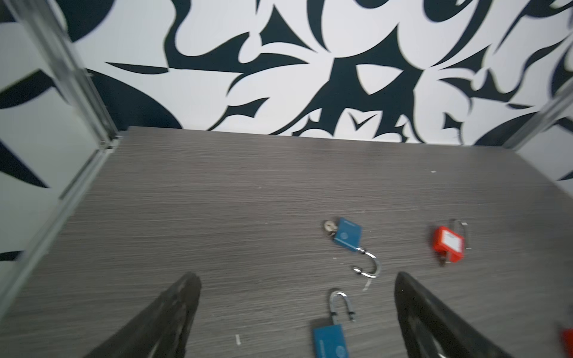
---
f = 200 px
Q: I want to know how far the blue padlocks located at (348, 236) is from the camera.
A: 0.329 metres.
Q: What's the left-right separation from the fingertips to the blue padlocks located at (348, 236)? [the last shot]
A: Right 0.093 metres.
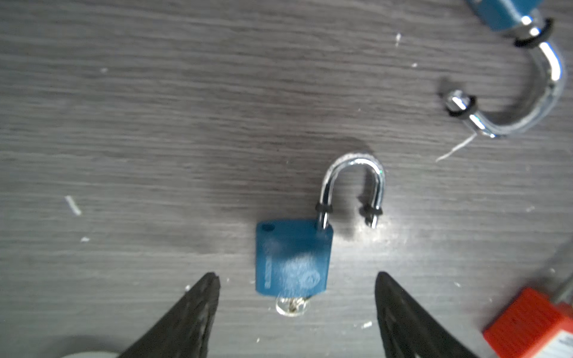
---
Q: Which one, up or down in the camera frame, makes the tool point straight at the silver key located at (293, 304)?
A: Down.
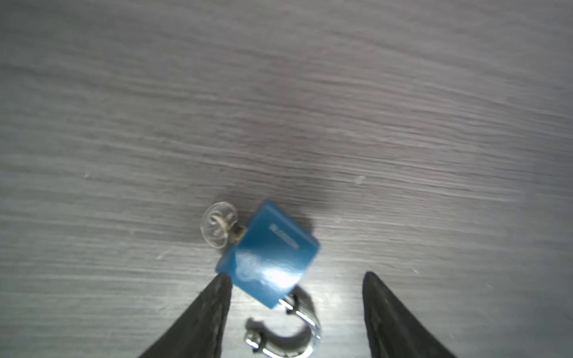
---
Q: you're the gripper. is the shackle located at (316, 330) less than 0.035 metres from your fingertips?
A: No.
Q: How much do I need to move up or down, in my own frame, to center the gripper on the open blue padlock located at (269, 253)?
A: Up 0.005 metres.
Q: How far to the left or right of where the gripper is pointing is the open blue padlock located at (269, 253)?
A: Left 0.012 metres.
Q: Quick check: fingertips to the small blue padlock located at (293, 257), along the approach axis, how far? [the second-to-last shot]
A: 0.007 metres.
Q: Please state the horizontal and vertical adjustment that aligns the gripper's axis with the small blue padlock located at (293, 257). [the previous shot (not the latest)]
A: Right 0.001 metres / up 0.011 metres.
